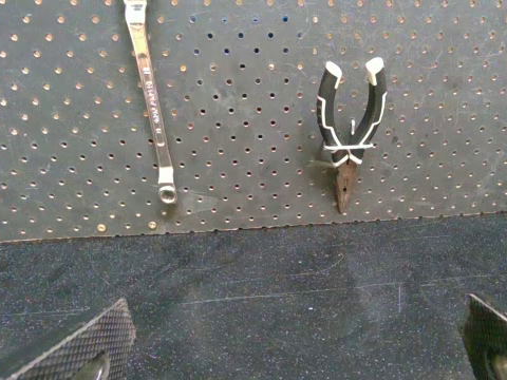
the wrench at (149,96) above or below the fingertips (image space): above
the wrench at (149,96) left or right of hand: left
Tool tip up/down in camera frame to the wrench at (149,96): up
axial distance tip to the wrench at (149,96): 23cm
